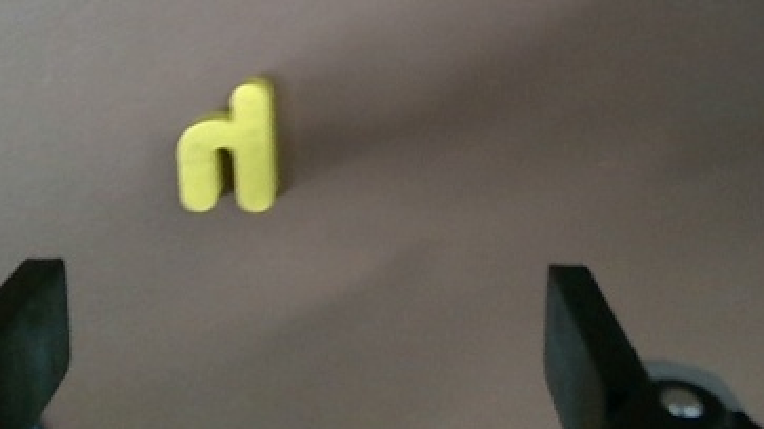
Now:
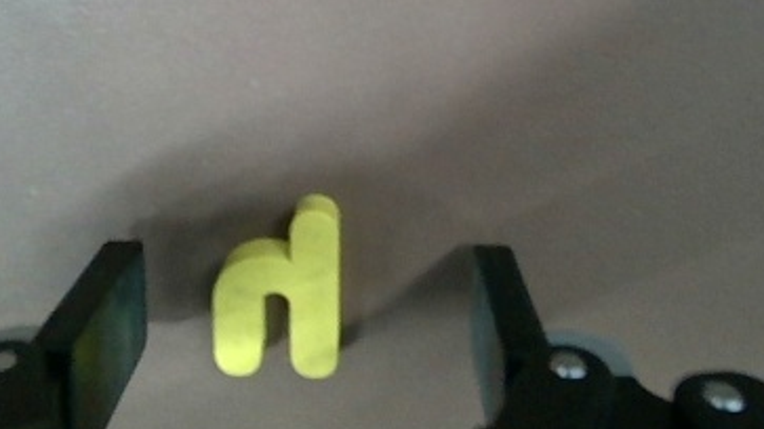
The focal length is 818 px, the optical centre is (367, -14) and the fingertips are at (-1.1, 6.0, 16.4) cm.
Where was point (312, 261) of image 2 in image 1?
[250, 124]
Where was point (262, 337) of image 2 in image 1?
[214, 178]
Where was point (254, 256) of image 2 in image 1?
[207, 122]
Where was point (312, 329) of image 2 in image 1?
[252, 170]
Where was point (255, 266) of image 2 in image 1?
[207, 129]
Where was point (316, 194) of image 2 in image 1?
[256, 75]
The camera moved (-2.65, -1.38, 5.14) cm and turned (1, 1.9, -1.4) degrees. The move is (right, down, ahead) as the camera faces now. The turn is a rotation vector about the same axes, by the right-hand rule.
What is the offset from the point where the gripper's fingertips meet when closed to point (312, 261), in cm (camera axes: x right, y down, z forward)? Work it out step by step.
Match in image 1: (250, 124)
Lens distortion: small
Corrected for the turn = (250, 124) rotated by (-1, -1.9, 1.4) degrees = (218, 136)
Disparity in y = 136 - 261 = -125 px
Pixels from centre = 136 - (-14) = 150 px
Depth = (focal length * move down - pixels from centre * move ahead) / disparity = (818 * (-1.38) - 150 * 5.14) / (-125) = (-1128.84 - 771) / (-125) = -1899.84 / (-125) = 15.2 cm
Right of the camera = (x - centre x) * depth / focal length = (312 - 367) * 15.2 / 818 = -1.0 cm
Down from the camera = (y - centre y) * depth / focal length = (261 - (-14)) * 15.2 / 818 = 5.1 cm
Offset = (right, down, depth) - fingertips = (-1.0, 5.1, 15.2) - (-1.1, 6.0, 16.4) = (0.1, -0.9, -1.2) cm
Between the fingers? yes
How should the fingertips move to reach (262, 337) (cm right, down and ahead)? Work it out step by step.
Match in image 1: (214, 178)
Lens distortion: small
Corrected for the turn = (214, 178) rotated by (-1, -1.9, 1.4) degrees = (180, 190)
Disparity in y = 190 - 337 = -147 px
Pixels from centre = 190 - (-14) = 204 px
Depth = (focal length * move down - pixels from centre * move ahead) / disparity = (818 * (-1.38) - 204 * 5.14) / (-147) = (-1128.84 - 1048.56) / (-147) = -2177.4 / (-147) = 14.8 cm
Right of the camera = (x - centre x) * depth / focal length = (262 - 367) * 14.8 / 818 = -1.9 cm
Down from the camera = (y - centre y) * depth / focal length = (337 - (-14)) * 14.8 / 818 = 6.4 cm
Offset = (right, down, depth) - fingertips = (-1.9, 6.4, 14.8) - (-1.1, 6.0, 16.4) = (-0.8, 0.4, -1.6) cm
Between the fingers? yes
